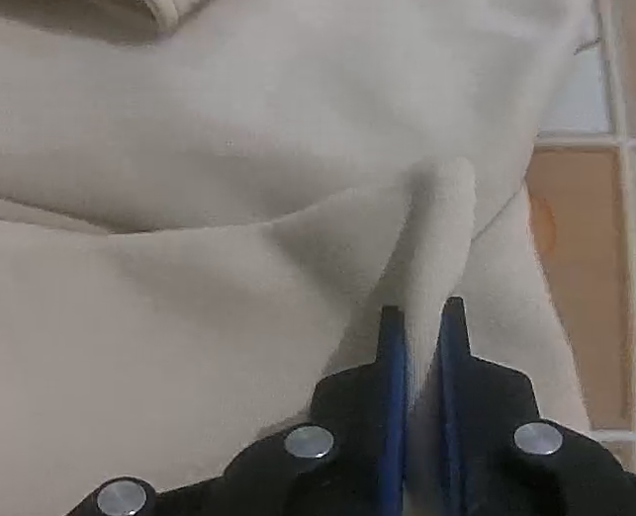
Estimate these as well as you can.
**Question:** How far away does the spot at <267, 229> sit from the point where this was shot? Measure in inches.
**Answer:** 6

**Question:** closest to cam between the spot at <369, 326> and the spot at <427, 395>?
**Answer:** spot at <427, 395>

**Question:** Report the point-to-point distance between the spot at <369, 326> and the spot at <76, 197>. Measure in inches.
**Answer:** 4

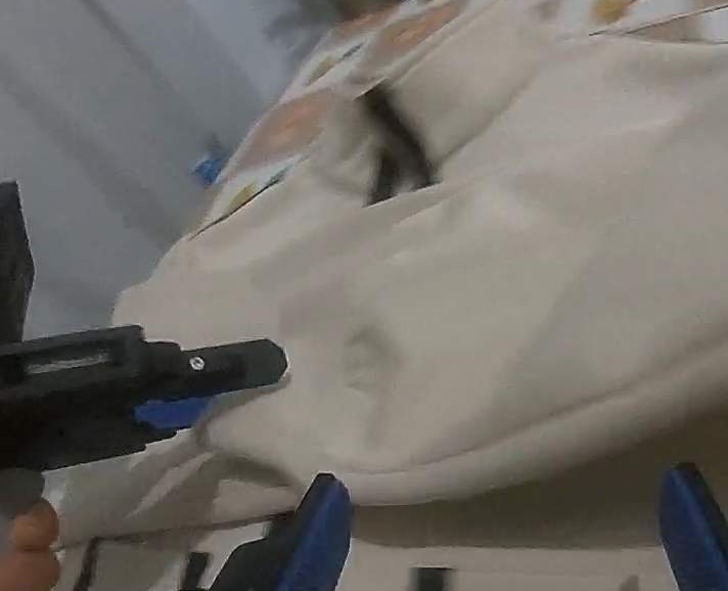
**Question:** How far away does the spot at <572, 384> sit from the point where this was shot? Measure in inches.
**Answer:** 6

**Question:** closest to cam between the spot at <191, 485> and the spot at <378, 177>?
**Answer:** spot at <191, 485>

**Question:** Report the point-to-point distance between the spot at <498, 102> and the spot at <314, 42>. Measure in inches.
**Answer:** 69

